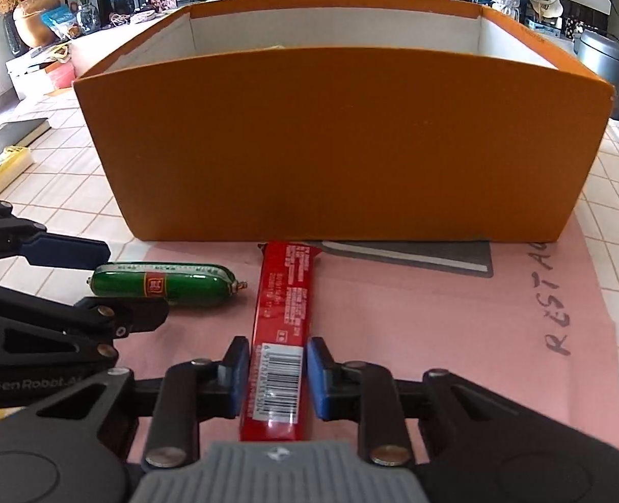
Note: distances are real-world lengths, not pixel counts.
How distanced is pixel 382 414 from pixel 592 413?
15.0 cm

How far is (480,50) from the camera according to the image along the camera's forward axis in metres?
0.306

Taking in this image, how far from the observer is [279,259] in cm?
17.8

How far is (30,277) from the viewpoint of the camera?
213 mm

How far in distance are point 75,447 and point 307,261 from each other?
0.139 meters

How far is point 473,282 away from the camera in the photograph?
0.661 feet

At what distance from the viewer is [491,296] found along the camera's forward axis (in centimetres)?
19.4

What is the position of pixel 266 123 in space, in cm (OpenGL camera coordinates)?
(-1.9, 6.0, -17.1)

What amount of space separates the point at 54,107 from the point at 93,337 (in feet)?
1.640

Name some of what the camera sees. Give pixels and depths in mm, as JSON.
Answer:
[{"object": "long red snack bar", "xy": [280, 310], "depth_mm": 149}, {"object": "grey card", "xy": [413, 254], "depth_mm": 218}, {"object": "pink mat", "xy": [438, 320], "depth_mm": 185}, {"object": "sausage", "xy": [163, 285], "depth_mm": 182}, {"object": "box", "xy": [337, 142], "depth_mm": 178}, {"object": "dark book", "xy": [10, 137], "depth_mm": 360}]

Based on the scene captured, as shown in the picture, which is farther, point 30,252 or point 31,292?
point 31,292

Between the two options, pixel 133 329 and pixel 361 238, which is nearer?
pixel 133 329

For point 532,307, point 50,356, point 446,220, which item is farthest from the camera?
point 446,220

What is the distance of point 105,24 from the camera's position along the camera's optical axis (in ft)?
5.238

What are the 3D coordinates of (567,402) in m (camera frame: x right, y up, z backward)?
(0.128, -0.072, -0.144)

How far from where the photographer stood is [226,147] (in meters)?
0.181

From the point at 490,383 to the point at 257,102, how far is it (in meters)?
0.169

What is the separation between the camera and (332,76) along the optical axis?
153 millimetres
